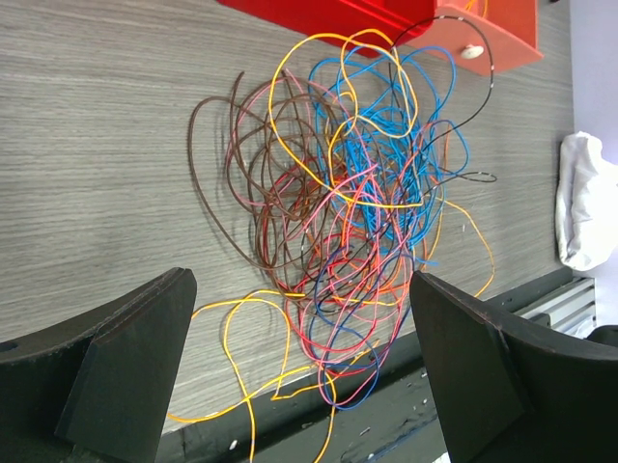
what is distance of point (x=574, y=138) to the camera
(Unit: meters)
0.581 m.
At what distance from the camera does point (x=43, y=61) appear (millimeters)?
204 mm.
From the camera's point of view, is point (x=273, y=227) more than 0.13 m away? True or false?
True.
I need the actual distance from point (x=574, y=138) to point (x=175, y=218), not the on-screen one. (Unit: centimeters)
61.5 cm.
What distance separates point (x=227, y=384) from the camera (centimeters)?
26.8 cm.
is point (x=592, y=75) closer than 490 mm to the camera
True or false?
False.
